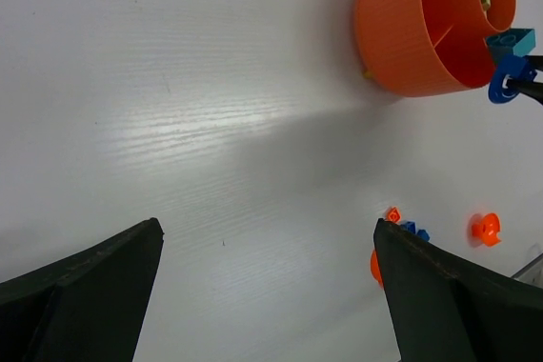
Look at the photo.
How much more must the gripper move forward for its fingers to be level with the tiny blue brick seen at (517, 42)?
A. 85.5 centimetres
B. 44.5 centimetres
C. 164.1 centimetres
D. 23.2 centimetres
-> D
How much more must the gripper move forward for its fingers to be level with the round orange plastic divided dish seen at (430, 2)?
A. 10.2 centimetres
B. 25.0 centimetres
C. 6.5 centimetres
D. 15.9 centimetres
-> B
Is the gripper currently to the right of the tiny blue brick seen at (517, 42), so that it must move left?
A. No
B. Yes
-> A
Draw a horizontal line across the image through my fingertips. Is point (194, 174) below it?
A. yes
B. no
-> B
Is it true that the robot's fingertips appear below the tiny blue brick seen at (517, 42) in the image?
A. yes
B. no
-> A
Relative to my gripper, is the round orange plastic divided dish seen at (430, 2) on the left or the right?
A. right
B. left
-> A
